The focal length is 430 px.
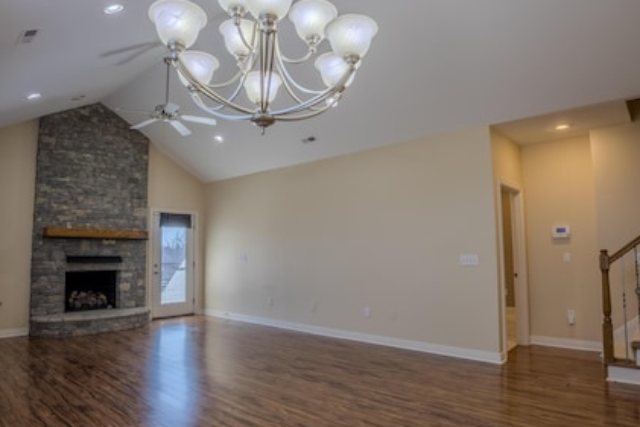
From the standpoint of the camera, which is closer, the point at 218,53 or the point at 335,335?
the point at 218,53

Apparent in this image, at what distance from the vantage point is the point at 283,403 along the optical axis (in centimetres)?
358

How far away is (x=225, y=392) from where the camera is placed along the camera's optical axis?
151 inches

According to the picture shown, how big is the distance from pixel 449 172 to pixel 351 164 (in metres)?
1.52

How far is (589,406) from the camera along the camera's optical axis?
359 centimetres

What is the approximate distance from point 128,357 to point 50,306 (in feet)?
8.34

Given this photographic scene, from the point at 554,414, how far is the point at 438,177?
2944 mm

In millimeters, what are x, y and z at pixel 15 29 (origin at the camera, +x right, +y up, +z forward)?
(-2179, 1314, 2993)

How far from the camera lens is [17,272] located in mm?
6501

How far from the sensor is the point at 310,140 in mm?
6401

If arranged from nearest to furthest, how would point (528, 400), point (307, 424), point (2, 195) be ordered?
point (307, 424)
point (528, 400)
point (2, 195)

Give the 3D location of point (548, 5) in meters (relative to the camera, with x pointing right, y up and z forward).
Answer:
(1.86, 1.71, 3.68)

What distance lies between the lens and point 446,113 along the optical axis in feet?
17.0

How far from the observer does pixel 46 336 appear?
6281mm

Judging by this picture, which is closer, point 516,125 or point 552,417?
point 552,417

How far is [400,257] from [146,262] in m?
4.85

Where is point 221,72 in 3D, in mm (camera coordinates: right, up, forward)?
(-1260, 1782, 5416)

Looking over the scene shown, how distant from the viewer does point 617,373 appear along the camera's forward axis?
169 inches

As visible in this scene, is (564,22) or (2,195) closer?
(564,22)

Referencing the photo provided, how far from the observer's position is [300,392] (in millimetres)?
3865

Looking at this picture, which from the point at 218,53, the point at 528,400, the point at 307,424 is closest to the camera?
the point at 307,424

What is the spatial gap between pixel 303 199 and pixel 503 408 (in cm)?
434

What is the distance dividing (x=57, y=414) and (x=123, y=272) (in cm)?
457
